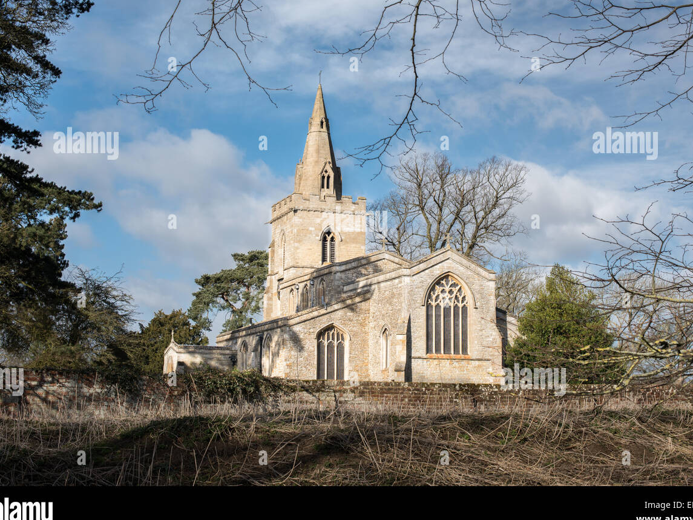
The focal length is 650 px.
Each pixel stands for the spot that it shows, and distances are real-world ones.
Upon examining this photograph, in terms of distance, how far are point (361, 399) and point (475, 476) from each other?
785 centimetres

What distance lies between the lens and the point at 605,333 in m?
5.67

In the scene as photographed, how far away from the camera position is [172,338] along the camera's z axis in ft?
134

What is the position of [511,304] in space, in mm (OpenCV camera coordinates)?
(11019, 2981, 43508)

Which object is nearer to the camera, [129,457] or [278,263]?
[129,457]

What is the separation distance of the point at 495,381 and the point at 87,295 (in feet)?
59.8

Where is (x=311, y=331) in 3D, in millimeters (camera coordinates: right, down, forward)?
(-1694, 3445, 31657)

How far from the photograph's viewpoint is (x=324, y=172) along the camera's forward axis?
4784cm

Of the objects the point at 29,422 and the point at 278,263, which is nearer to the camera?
the point at 29,422

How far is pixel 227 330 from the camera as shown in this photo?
50.5 metres

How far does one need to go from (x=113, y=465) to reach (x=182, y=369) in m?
9.84

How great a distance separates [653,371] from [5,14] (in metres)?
18.0

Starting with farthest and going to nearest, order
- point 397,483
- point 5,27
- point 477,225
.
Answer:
point 477,225
point 5,27
point 397,483

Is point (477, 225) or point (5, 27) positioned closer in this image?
point (5, 27)

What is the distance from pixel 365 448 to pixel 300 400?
7434mm

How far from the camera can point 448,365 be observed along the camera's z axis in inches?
1180

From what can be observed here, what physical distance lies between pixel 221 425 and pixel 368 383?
714 centimetres

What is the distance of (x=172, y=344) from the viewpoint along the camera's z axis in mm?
40469

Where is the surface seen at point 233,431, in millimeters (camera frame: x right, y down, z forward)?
(-1432, 2186, 8373)

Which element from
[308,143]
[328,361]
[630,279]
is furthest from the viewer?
[308,143]

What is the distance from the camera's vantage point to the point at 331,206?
1837 inches

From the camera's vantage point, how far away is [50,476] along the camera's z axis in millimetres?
7171

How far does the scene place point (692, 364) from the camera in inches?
194
